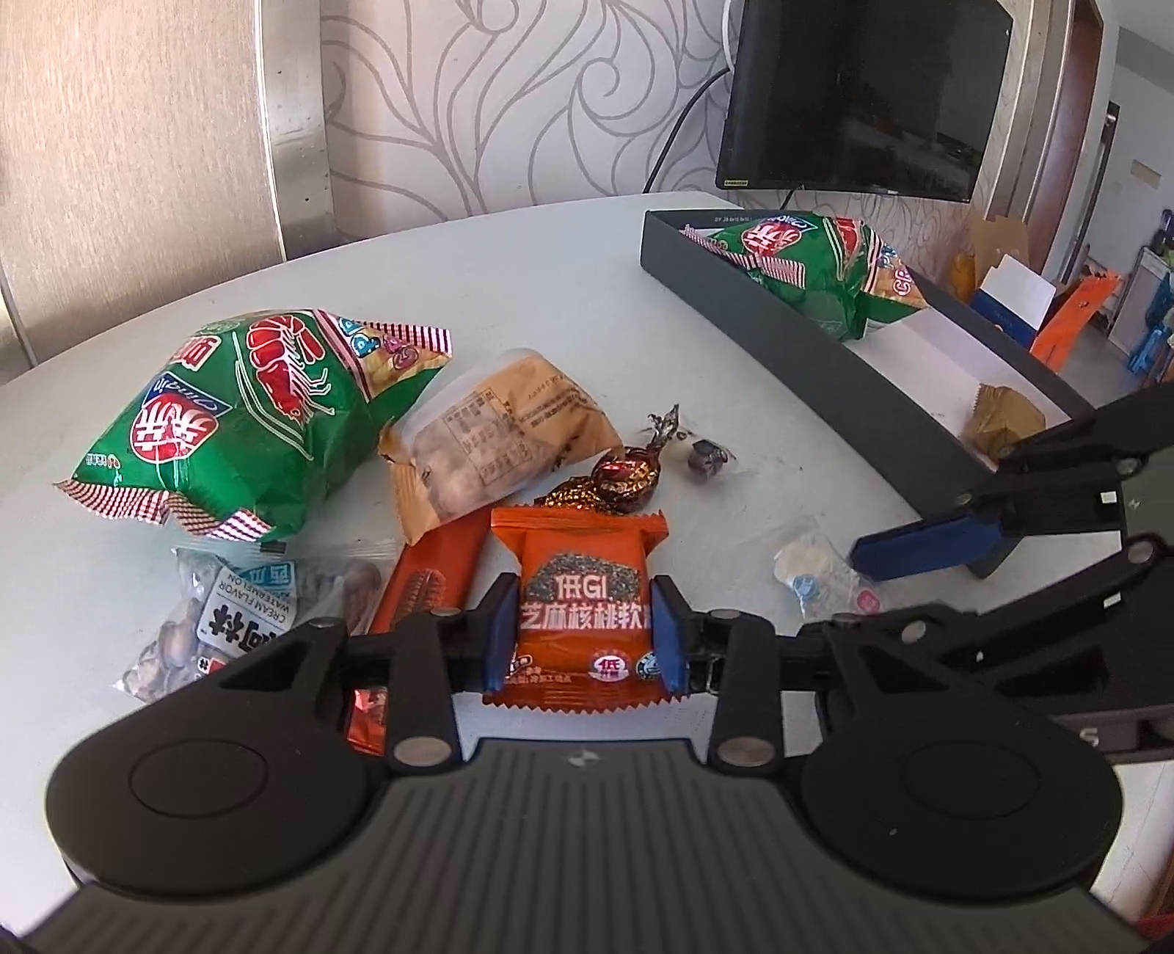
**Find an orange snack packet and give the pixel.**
[584, 588]

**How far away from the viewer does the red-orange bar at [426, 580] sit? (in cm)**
16.3 cm.

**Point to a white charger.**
The camera can't see the white charger from here.

